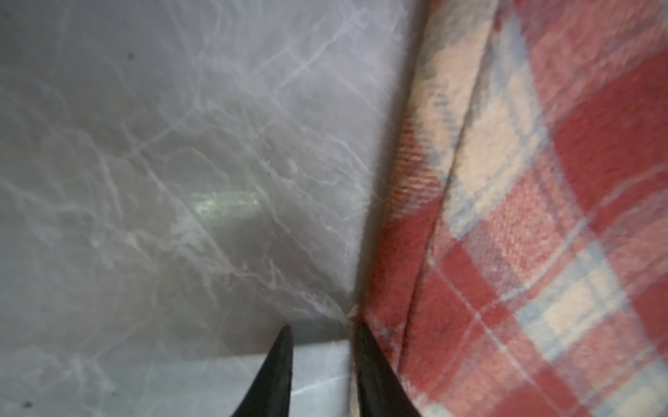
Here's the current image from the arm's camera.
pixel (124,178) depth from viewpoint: 74 millimeters
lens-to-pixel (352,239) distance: 88 millimeters
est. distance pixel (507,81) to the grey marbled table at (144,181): 112 millimeters
